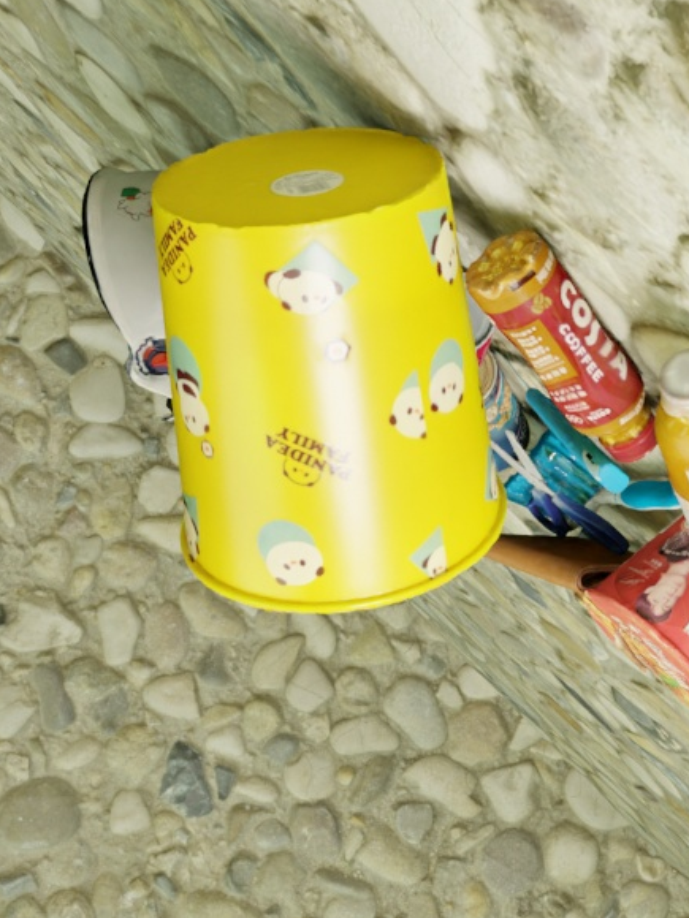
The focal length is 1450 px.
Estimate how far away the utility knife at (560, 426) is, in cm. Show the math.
Edge pixels: (497, 355), (626, 487)
True size across the view ≈ 13.7 cm
Size in pixels = √((626 − 497)² + (487 − 355)²) = 185 px
Depth = focal length × true size ÷ size in pixels = 1450 × 13.7 ÷ 185 = 107.4 cm
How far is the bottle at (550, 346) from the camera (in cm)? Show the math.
Edge pixels: (490, 243), (645, 457)
True size across the view ≈ 17.2 cm
Size in pixels = √((645 − 490)² + (457 − 243)²) = 264 px
Depth = focal length × true size ÷ size in pixels = 1450 × 17.2 ÷ 264 = 94.5 cm
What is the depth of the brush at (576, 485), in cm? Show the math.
Edge pixels: (495, 442), (665, 512)
True size across the view ≈ 14.8 cm
Size in pixels = √((665 − 495)² + (512 − 442)²) = 184 px
Depth = focal length × true size ÷ size in pixels = 1450 × 14.8 ÷ 184 = 116.6 cm
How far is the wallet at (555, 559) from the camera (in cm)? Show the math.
Edge pixels: (498, 536), (610, 573)
True size across the view ≈ 9.8 cm
Size in pixels = √((610 − 498)² + (573 − 536)²) = 118 px
Depth = focal length × true size ÷ size in pixels = 1450 × 9.8 ÷ 118 = 120.4 cm
